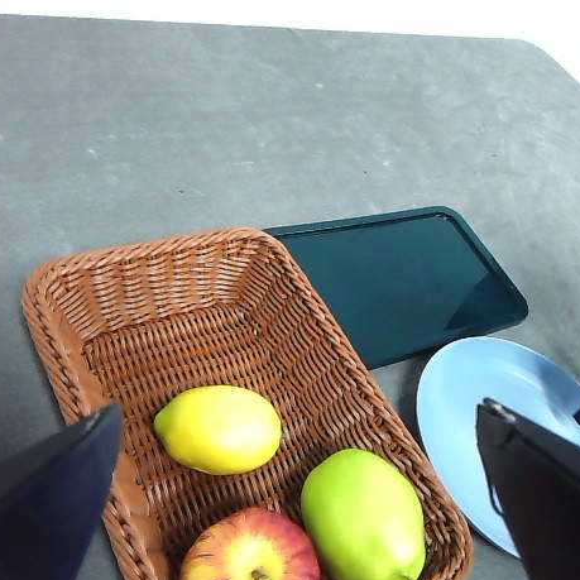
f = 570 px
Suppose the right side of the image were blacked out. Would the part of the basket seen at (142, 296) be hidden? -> No.
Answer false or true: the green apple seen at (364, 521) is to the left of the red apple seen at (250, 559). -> False.
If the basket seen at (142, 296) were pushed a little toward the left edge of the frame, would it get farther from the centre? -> Yes.
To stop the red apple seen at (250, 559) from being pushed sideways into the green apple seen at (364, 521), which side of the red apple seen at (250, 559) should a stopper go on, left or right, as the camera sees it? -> Right.
